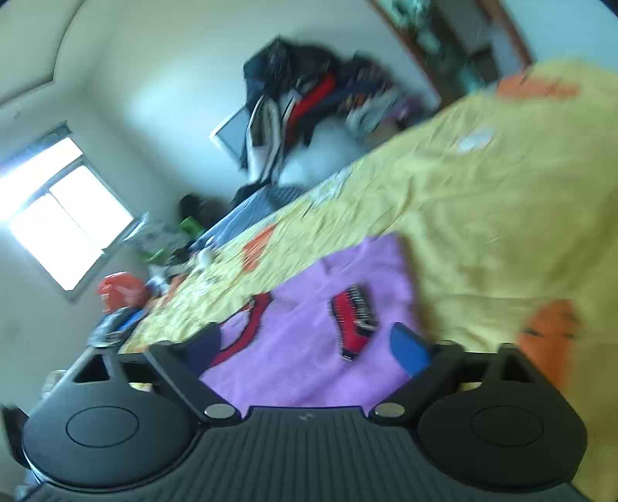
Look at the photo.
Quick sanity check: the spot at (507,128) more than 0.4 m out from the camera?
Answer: No
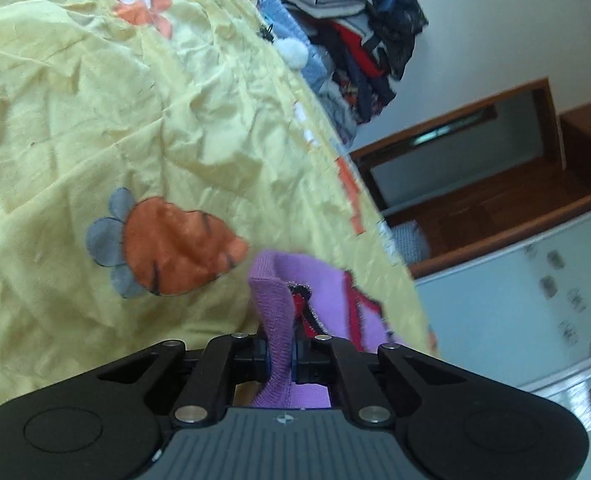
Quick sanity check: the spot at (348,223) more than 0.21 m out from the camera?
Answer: Yes
